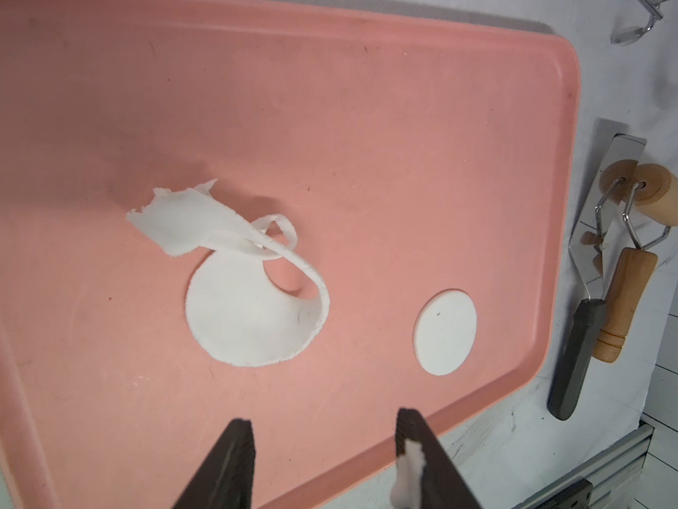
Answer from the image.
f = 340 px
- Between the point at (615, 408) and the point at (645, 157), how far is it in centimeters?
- 32.8 cm
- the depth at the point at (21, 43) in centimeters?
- 10.8 cm
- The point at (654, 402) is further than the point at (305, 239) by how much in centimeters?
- 40.3 cm
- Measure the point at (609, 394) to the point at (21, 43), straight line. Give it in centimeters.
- 65.5 cm
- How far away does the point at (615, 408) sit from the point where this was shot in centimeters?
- 52.1 cm
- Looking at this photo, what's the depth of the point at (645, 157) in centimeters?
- 39.0 cm
